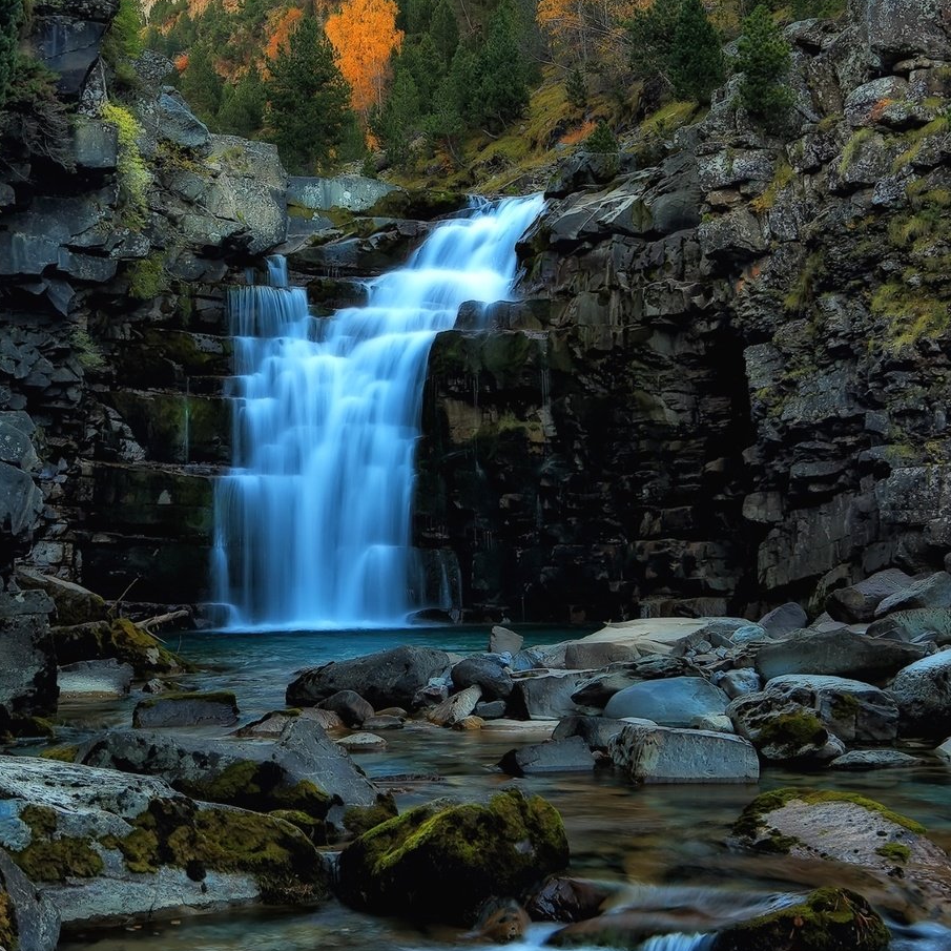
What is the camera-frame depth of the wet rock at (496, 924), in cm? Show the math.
Opposite edges: (474, 923), (530, 923)
Actual span across the view: about 32.7 cm
Span in pixels = 530 - 474 = 56 px
Focal length: about 1250 px
Depth = focal length * actual span / span in pixels = 1250 * 32.7 / 56 = 729.9 cm
